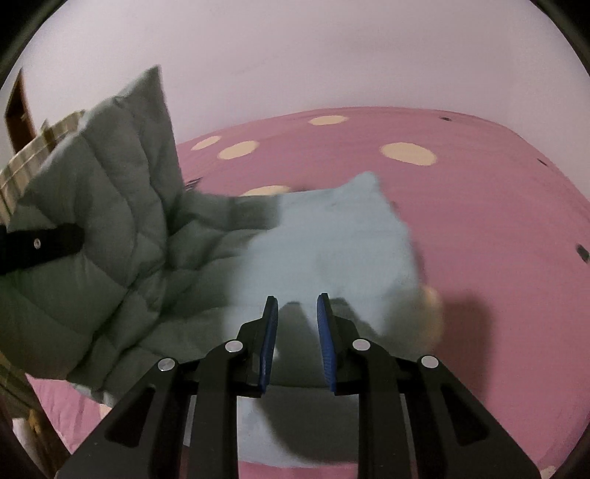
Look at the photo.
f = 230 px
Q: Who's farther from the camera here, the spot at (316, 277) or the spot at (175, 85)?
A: The spot at (175, 85), by depth.
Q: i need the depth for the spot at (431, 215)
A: 233 mm or so.
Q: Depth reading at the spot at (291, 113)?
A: Estimated at 635 mm.
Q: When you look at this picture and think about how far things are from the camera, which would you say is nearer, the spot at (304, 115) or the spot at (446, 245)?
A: That would be the spot at (446, 245).
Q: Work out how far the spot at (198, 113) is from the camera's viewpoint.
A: Estimated at 649 mm.
